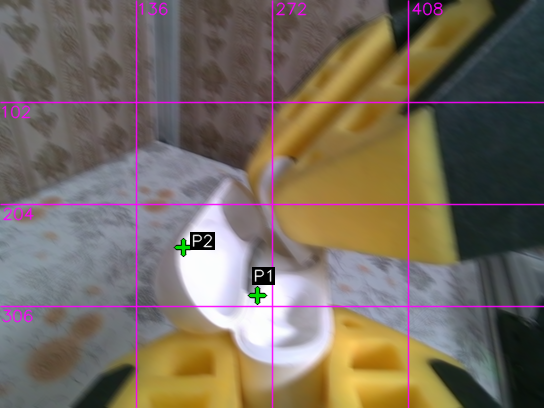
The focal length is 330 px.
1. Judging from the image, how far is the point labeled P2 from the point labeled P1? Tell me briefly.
~23 mm
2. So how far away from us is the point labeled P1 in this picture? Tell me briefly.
Its depth is about 78 mm.
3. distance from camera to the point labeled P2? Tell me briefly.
Roughly 65 mm.
